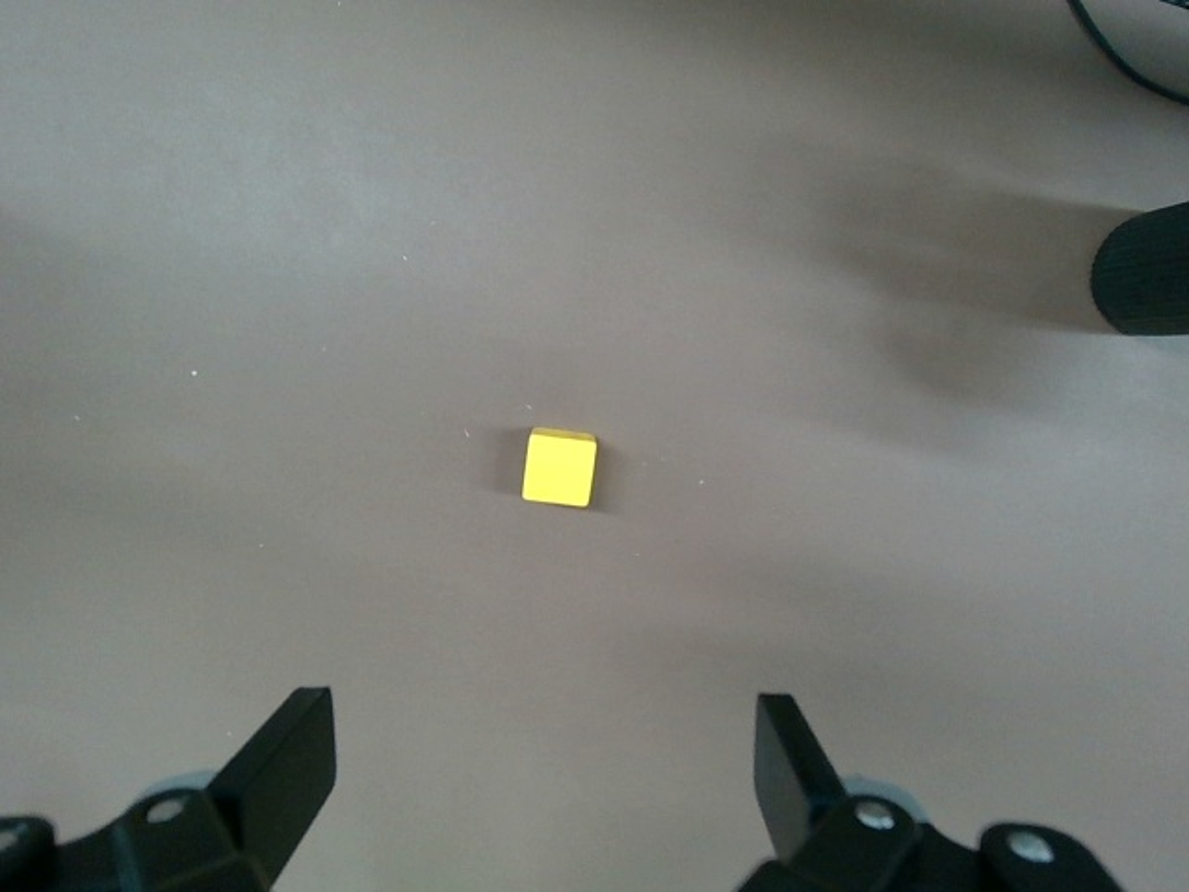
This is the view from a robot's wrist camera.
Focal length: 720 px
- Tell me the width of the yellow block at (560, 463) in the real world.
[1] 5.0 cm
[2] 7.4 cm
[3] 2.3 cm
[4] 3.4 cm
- [1] 5.0 cm
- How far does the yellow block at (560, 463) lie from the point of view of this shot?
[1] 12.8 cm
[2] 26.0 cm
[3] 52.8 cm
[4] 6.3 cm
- [3] 52.8 cm
